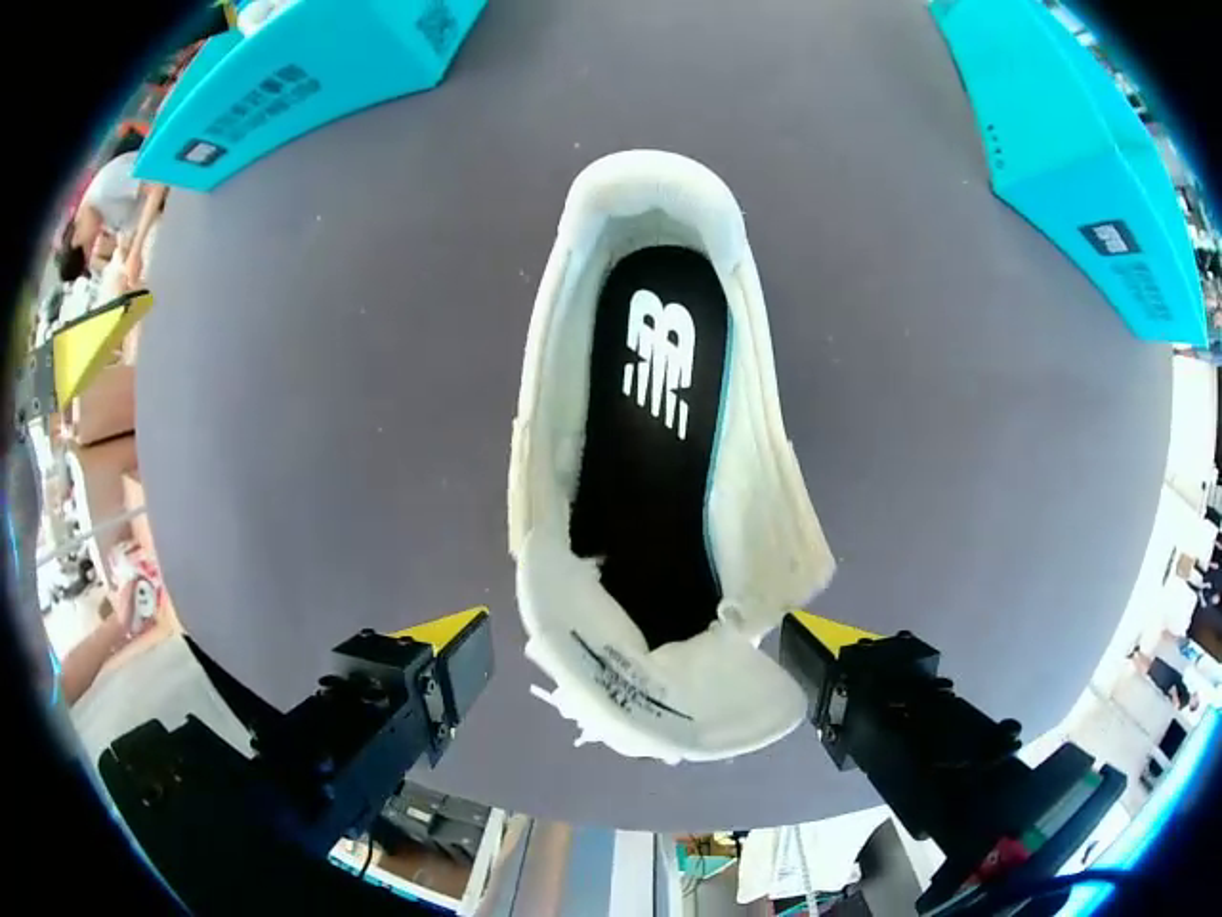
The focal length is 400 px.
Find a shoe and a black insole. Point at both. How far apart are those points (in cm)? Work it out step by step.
Shoe: at (669, 539), depth ≈ 17.0 cm
Black insole: at (663, 314), depth ≈ 15.3 cm
Gap in the image plane ≈ 9.2 cm
Depth gap = 17.0 − 15.3 = 1.7 cm
Straight-line distance = √(gap in the image plane² + depth gap²) = √(9.2² + 1.7²) = 9.4 cm
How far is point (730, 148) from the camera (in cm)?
16.8
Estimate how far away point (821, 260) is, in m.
0.182
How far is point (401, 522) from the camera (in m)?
0.224
